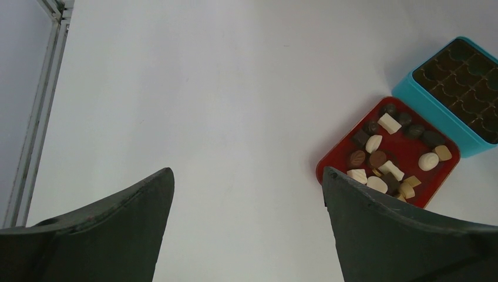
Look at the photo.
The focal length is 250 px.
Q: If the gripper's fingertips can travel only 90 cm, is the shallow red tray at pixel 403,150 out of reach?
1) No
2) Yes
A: 1
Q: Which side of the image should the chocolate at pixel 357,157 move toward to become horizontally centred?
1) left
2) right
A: 1
